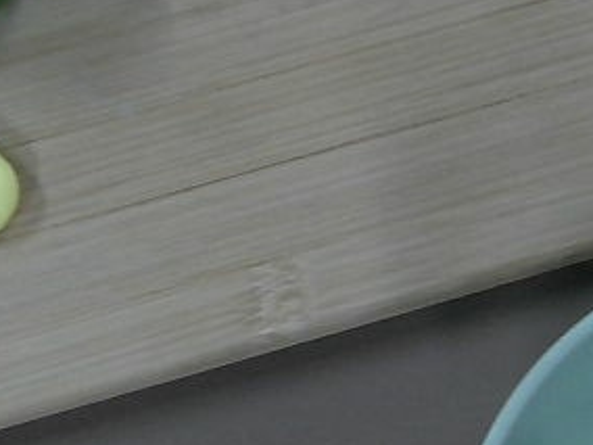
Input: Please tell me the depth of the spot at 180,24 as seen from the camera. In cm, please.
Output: Around 24.7 cm.
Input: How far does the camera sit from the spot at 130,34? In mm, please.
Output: The camera is 248 mm from the spot at 130,34.
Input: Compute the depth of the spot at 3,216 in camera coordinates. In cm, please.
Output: Depth: 23.7 cm.
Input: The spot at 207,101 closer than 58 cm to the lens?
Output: yes
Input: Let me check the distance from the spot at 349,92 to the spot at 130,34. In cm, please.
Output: Roughly 5.7 cm in a straight line.
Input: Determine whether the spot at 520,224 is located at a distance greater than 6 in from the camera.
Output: yes
